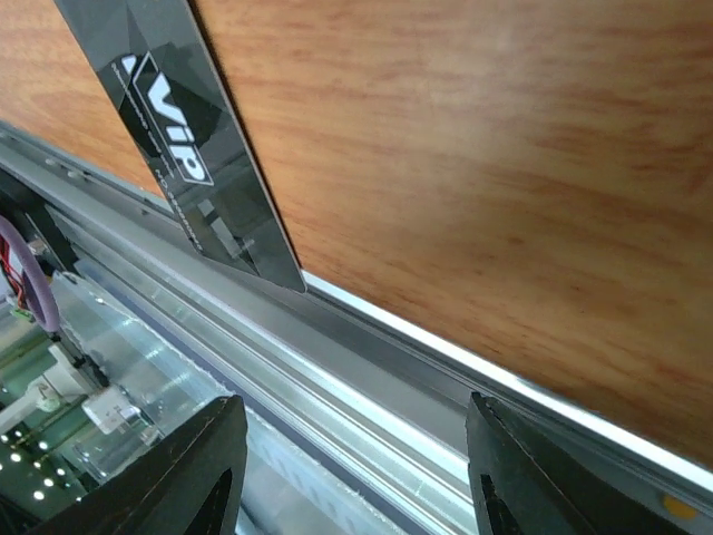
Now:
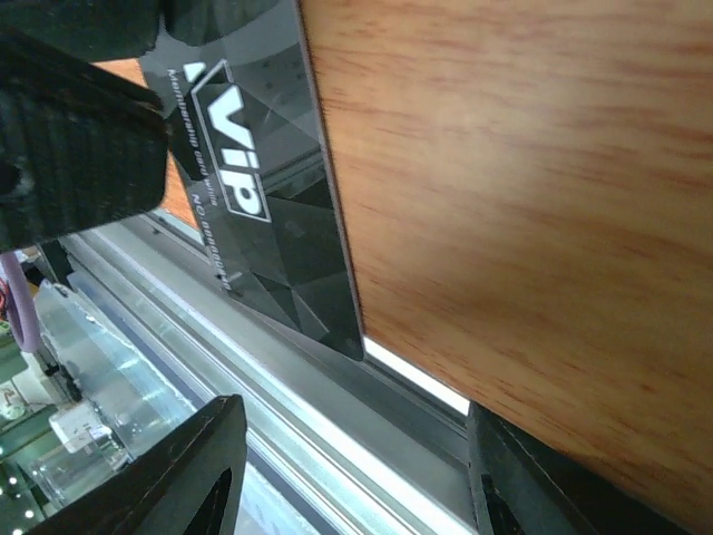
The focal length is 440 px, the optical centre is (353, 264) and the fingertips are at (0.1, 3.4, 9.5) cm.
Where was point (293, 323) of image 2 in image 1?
[253, 270]
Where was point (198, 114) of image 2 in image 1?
[142, 100]
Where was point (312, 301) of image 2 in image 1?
[259, 247]
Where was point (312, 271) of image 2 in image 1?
[254, 221]
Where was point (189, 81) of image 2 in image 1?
[129, 73]
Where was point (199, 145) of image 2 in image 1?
[149, 126]
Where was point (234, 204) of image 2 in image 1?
[186, 174]
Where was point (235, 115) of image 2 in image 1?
[167, 98]
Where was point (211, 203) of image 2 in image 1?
[169, 175]
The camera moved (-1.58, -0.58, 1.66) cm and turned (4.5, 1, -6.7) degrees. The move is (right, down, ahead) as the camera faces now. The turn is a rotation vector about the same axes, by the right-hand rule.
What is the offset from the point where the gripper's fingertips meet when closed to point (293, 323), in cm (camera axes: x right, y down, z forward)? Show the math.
Match in image 1: (253, 270)
Lens distortion: small
With the camera's turn undone = (253, 270) rotated by (-4.5, -1, 6.7) degrees = (243, 292)
Parallax in x = 243 - 293 = -50 px
Pixels from centre = 243 - 353 = -110 px
Depth = (focal length · move right - pixels from centre · move ahead) / parallax = (440 · (-1.58) - (-110) · 1.66) / (-50) = (-695.2 - (-182.6)) / (-50) = -512.6 / (-50) = 10.3 cm
Right of the camera = (x - centre x) · depth / focal length = (293 - 353) · 10.3 / 440 = -1.4 cm
Down from the camera = (y - centre y) · depth / focal length = (323 - 264) · 10.3 / 440 = 1.4 cm
Offset = (right, down, depth) - fingertips = (-1.4, 1.4, 10.3) - (0.1, 3.4, 9.5) = (-1.5, -2.0, 0.8) cm
If I closed now, would that point be between the fingertips? maybe
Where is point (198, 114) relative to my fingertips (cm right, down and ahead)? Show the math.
Match in image 1: (142, 100)
Lens distortion: small
With the camera's turn undone = (142, 100) rotated by (-4.5, -1, 6.7) degrees = (157, 114)
Parallax in x = 157 - 198 = -41 px
Pixels from centre = 157 - 353 = -196 px
Depth = (focal length · move right - pixels from centre · move ahead) / parallax = (440 · (-1.58) - (-196) · 1.66) / (-41) = (-695.2 - (-325.36)) / (-41) = -369.84 / (-41) = 9.0 cm
Right of the camera = (x - centre x) · depth / focal length = (198 - 353) · 9.0 / 440 = -3.2 cm
Down from the camera = (y - centre y) · depth / focal length = (114 - 264) · 9.0 / 440 = -3.1 cm
Offset = (right, down, depth) - fingertips = (-3.2, -3.1, 9.0) - (0.1, 3.4, 9.5) = (-3.3, -6.5, -0.5) cm
If I closed now, would that point be between the fingertips? no
